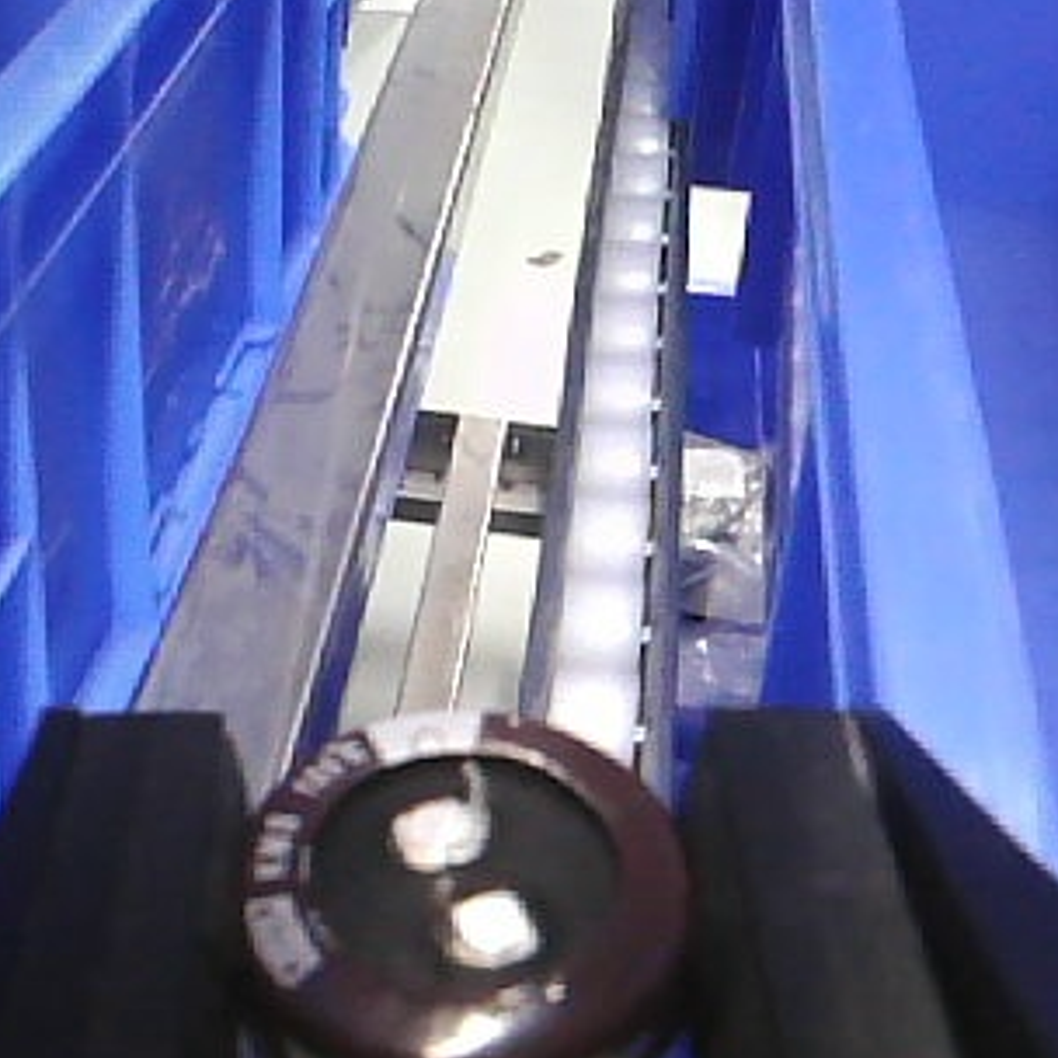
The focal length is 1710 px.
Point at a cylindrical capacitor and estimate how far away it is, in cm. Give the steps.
Position in the image: (468, 885)
Endpoints: (255, 986), (676, 986)
Size in pixels = 676 − 255 = 421 px
Physical size ≈ 2.3 cm
Depth = focal length × physical size / size in pixels = 1710 × 2.3 / 421 = 9.3 cm
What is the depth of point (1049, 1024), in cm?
7.8
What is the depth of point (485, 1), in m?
0.732
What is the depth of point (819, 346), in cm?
23.2
